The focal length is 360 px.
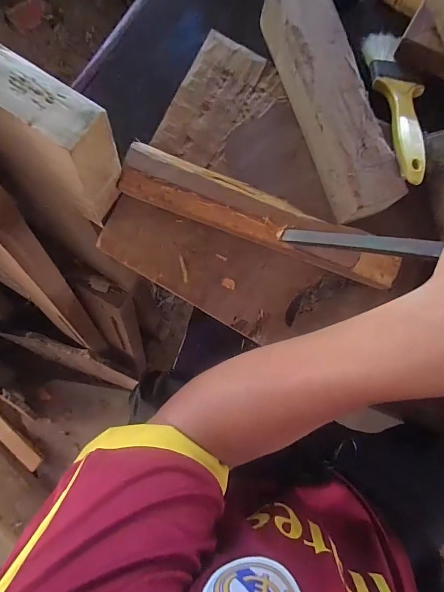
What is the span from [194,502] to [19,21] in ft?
4.525

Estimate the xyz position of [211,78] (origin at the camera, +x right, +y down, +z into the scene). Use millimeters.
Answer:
(-9, -186, 317)

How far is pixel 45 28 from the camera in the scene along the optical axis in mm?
1094

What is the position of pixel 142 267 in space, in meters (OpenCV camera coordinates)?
(-0.067, -0.024, 0.303)

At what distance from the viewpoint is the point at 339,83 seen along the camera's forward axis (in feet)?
0.910

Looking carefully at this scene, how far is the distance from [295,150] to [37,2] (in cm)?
116.9

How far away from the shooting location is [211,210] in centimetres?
28.6

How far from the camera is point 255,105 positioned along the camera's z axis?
0.318 meters

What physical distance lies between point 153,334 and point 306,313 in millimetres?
684

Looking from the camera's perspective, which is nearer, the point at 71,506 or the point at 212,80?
the point at 71,506

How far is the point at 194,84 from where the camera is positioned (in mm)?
317

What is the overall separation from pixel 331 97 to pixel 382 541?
49.4 cm

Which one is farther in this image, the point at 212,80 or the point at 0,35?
the point at 0,35

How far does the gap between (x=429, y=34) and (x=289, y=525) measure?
1.373 ft

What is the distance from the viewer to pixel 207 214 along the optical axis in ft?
0.944

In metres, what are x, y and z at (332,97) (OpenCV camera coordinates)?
(0.083, -0.149, 0.276)

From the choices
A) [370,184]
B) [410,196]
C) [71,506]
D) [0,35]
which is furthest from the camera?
[0,35]

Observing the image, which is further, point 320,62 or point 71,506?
point 320,62

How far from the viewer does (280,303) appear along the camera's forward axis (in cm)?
30.2

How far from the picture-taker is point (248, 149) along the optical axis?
0.314 metres

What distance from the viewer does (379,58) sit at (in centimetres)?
33.3

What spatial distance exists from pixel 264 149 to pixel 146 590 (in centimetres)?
31.6

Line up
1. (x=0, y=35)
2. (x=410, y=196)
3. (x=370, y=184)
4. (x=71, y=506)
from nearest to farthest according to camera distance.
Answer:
(x=71, y=506) < (x=370, y=184) < (x=410, y=196) < (x=0, y=35)
